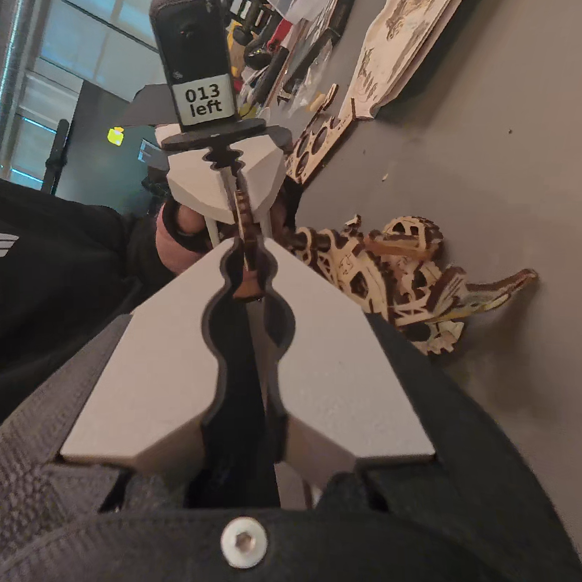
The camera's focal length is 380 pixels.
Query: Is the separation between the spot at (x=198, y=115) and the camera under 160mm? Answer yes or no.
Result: No
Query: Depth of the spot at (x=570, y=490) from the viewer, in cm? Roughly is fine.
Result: About 13cm
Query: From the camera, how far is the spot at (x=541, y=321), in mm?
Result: About 150mm
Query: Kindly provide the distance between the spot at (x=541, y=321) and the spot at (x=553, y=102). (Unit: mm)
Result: About 102mm
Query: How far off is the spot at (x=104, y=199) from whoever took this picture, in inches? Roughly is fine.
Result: About 149in
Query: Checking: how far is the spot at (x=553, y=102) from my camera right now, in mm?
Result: About 180mm
